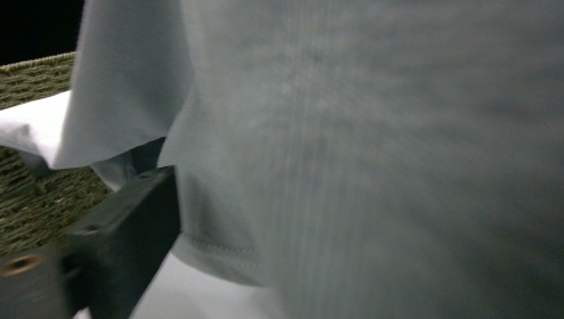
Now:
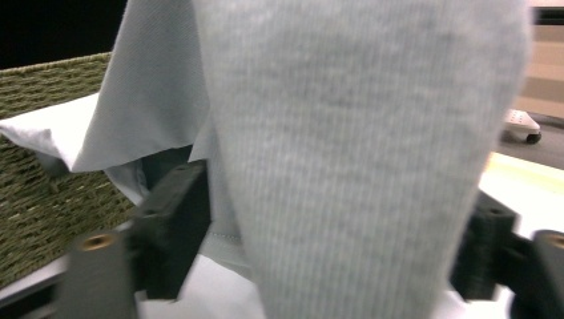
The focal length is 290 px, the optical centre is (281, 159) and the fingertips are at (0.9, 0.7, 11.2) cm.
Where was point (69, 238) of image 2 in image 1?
[61, 240]
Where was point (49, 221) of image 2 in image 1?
[39, 223]
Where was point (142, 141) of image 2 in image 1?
[128, 131]
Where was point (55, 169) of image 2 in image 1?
[41, 168]
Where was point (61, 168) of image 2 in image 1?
[48, 167]
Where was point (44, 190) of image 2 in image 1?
[30, 191]
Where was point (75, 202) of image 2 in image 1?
[65, 203]
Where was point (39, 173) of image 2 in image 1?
[23, 173]
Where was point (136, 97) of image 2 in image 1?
[115, 80]
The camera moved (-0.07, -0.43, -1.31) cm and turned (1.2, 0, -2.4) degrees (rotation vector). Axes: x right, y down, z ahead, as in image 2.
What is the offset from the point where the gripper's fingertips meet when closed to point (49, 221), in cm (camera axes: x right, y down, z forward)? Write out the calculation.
In image 1: (39, 223)
Lens distortion: small
Corrected for the turn = (39, 223) rotated by (-1.2, 0, 2.4) degrees = (35, 219)
Disparity in x = 35 - 49 = -14 px
Pixels from centre = 35 - 281 = -246 px
Depth = (focal length * move right - pixels from centre * move ahead) / disparity = (290 * (-0.07) - (-246) * (-1.31)) / (-14) = (-20.3 - 322.26) / (-14) = -342.56 / (-14) = 24.5 cm
Right of the camera ≈ -19.8 cm
Down from the camera ≈ 5.3 cm
Offset = (right, down, depth) - fingertips = (-19.8, 5.3, 24.5) - (0.9, 0.7, 11.2) = (-20.7, 4.6, 13.3) cm
Between the fingers? no
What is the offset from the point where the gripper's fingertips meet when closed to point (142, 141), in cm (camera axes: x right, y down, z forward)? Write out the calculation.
In image 1: (128, 131)
Lens distortion: small
Corrected for the turn = (128, 131) rotated by (-1.2, 0, 2.4) degrees = (129, 131)
Disparity in x = 129 - 142 = -13 px
Pixels from centre = 129 - 281 = -152 px
Depth = (focal length * move right - pixels from centre * move ahead) / disparity = (290 * (-0.07) - (-152) * (-1.31)) / (-13) = (-20.3 - 199.12) / (-13) = -219.42 / (-13) = 16.9 cm
Right of the camera = (x - centre x) * depth / focal length = (142 - 281) * 16.9 / 290 = -8.1 cm
Down from the camera = (y - centre y) * depth / focal length = (141 - 159) * 16.9 / 290 = -1.0 cm
Offset = (right, down, depth) - fingertips = (-8.1, -1.0, 16.9) - (0.9, 0.7, 11.2) = (-9.0, -1.7, 5.7) cm
Between the fingers? no
